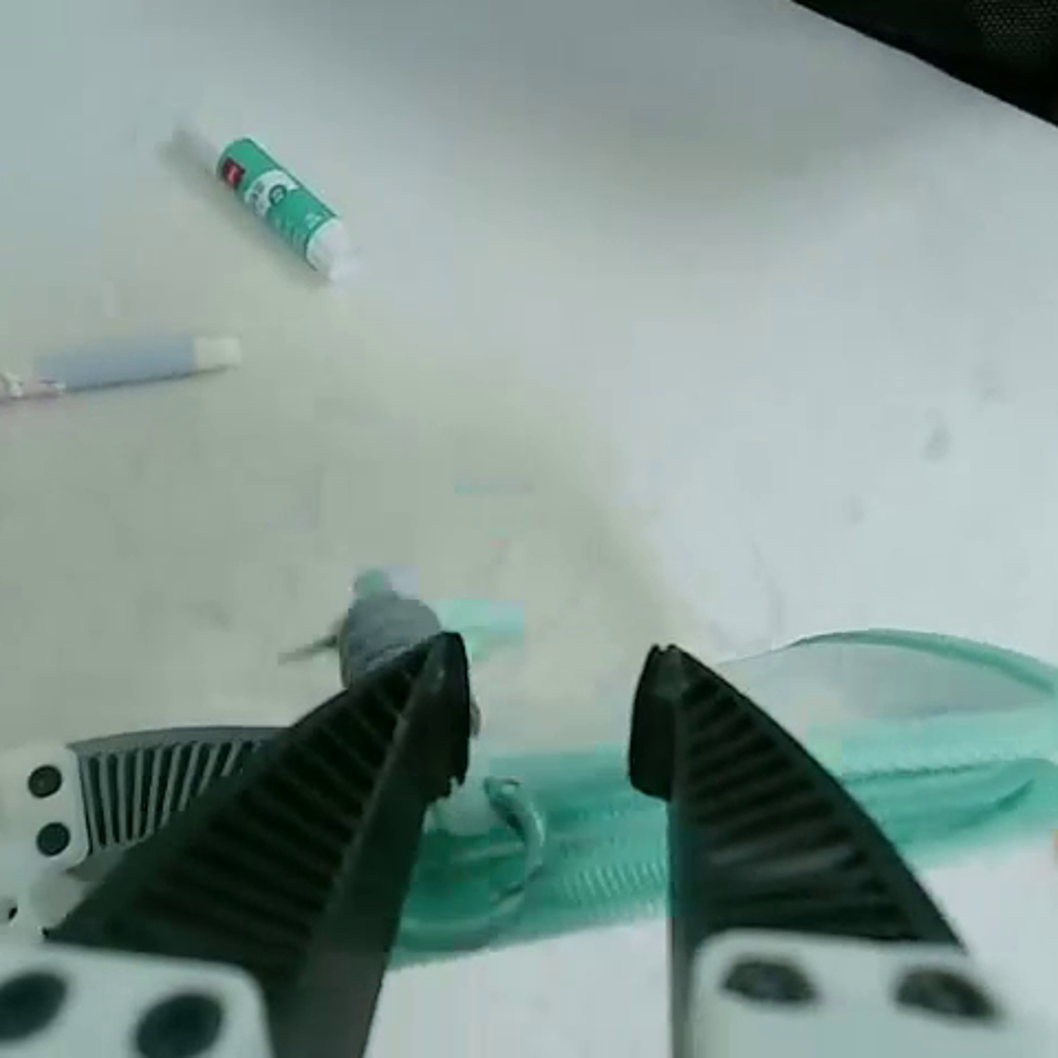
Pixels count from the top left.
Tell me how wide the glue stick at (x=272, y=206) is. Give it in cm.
About 1.9 cm.
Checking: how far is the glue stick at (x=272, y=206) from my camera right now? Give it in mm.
Its depth is about 358 mm.
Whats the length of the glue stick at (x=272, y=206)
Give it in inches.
I'd say 3.3 in.
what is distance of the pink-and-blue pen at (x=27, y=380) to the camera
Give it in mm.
Somewhere near 342 mm.
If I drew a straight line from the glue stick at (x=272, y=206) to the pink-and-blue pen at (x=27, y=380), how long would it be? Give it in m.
About 0.104 m.
